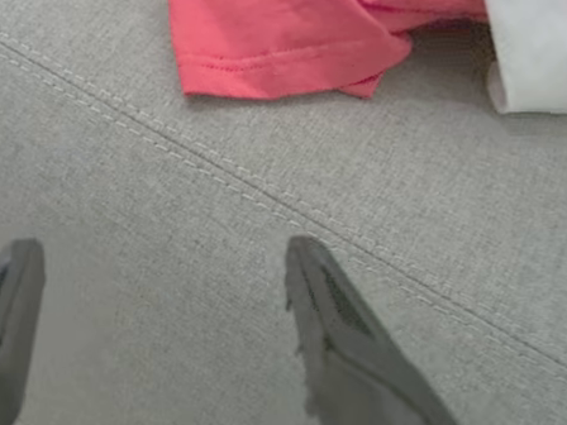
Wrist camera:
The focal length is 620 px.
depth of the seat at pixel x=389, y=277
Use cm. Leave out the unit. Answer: 24.7
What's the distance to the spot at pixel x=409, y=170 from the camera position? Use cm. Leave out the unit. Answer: 27.1
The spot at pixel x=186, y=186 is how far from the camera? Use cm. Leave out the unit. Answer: 24.6
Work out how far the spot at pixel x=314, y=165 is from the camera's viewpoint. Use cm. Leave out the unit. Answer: 25.7
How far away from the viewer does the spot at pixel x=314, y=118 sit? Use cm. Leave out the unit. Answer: 26.9
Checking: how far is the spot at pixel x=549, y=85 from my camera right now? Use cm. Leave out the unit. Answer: 28.6
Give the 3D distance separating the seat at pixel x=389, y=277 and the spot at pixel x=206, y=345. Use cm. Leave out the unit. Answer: 7.9
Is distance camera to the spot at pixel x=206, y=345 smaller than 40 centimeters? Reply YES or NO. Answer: YES.
